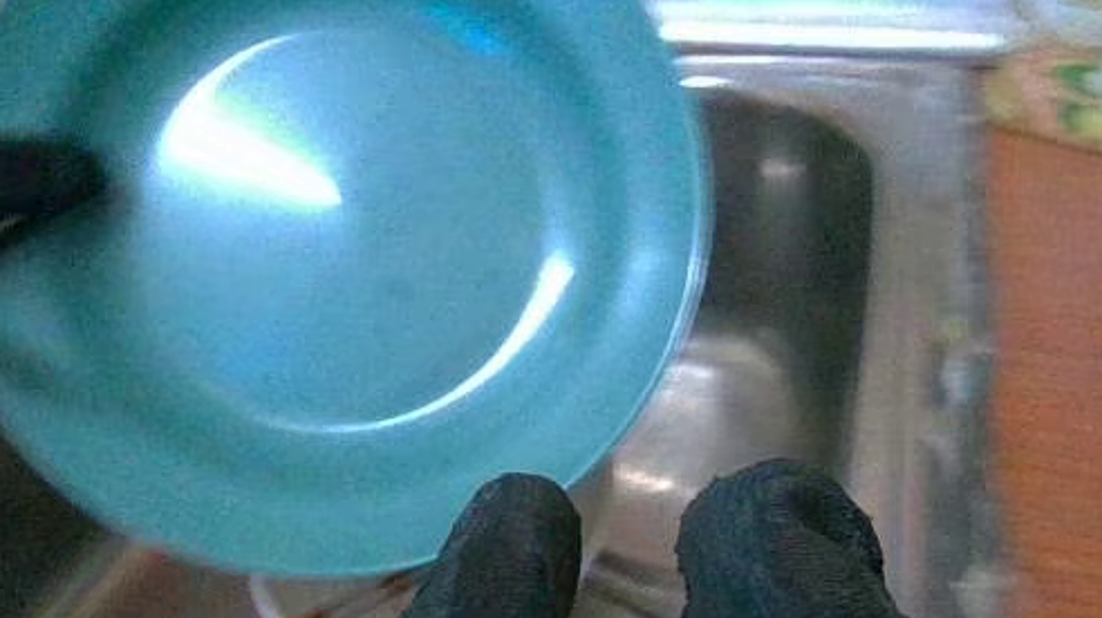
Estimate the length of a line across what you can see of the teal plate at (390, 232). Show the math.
Physical size ≈ 20.5 cm
Opposite edges: (43, 232), (704, 232)
Apparent size = 704 - 43 = 661 px
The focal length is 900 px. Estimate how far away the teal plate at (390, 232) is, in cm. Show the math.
Distance from the camera = focal length × physical size / apparent size = 900 × 20.5 / 661 = 27.9 cm
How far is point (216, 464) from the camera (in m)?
0.278
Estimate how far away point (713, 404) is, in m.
0.468
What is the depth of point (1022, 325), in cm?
26.8
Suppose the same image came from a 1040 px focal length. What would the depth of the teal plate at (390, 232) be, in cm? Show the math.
Distance from the camera = focal length × physical size / apparent size = 1040 × 20.5 / 661 = 32.3 cm
